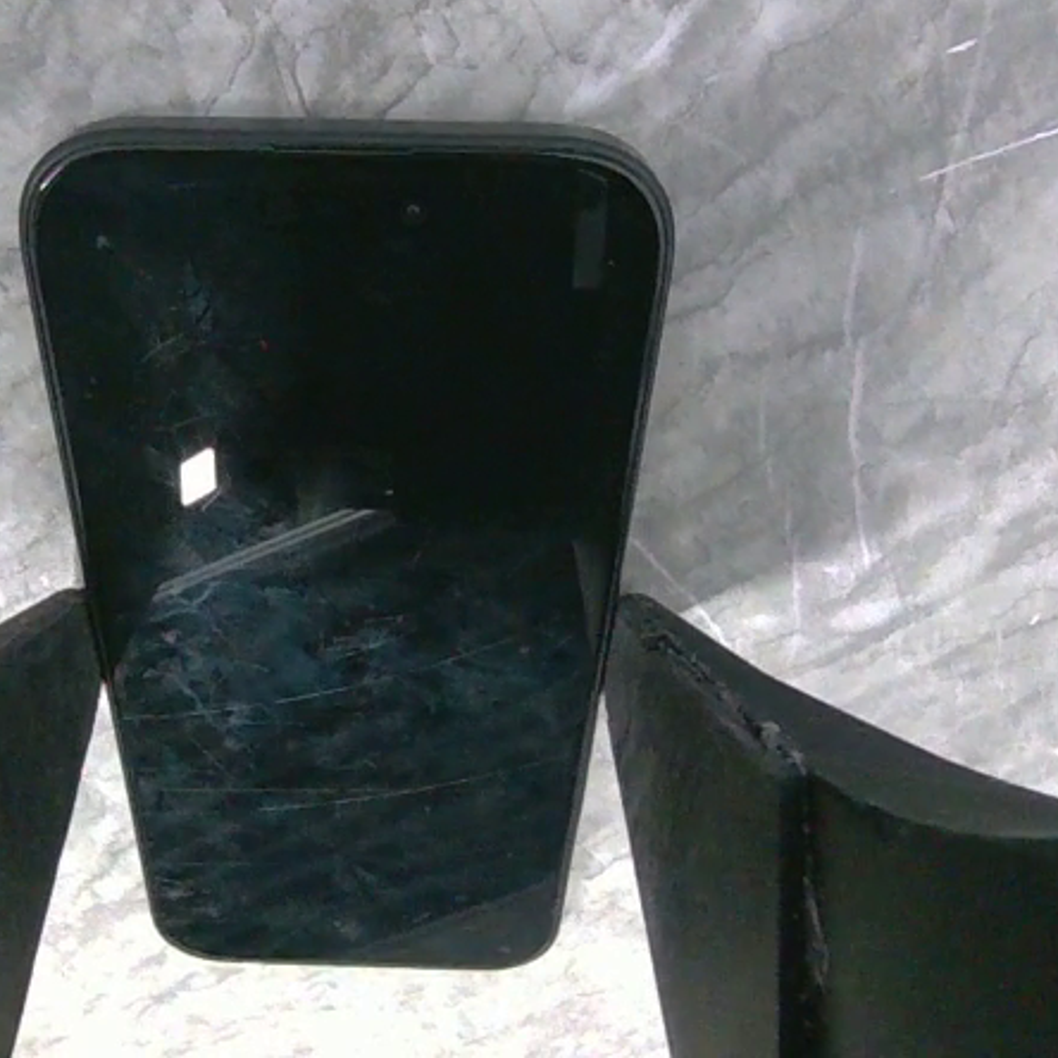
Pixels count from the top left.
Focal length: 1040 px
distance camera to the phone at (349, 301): 118 millimetres
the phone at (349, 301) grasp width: 71 millimetres
